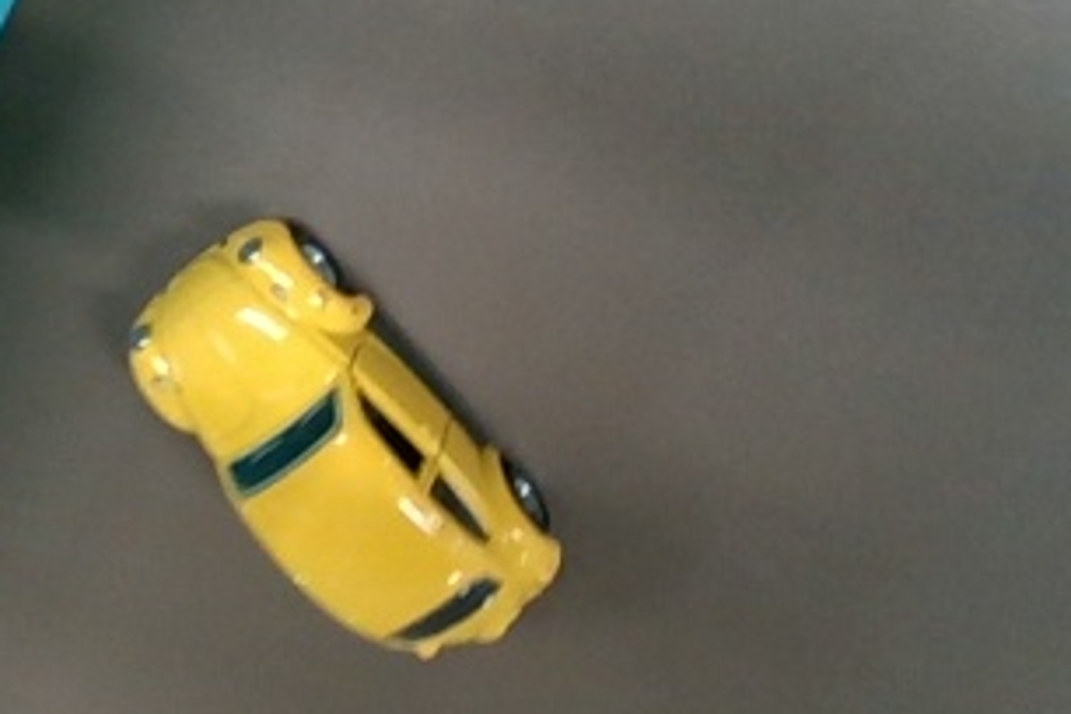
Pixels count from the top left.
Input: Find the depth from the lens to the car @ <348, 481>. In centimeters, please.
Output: 27.1 cm.
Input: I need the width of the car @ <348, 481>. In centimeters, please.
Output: 4.9 cm.
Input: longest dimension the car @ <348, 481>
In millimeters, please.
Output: 105 mm.
